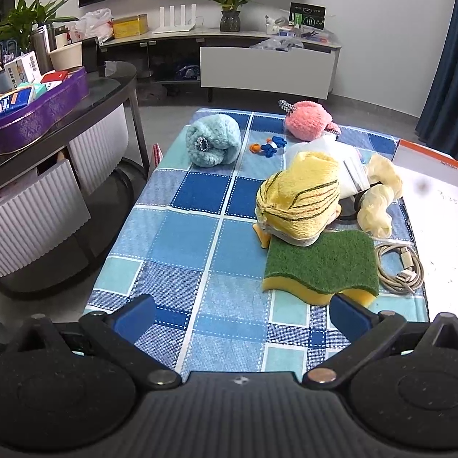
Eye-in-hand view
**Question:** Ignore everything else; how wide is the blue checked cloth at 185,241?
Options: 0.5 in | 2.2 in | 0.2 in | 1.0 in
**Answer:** 2.2 in

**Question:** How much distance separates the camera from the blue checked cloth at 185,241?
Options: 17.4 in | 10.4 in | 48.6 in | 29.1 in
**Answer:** 10.4 in

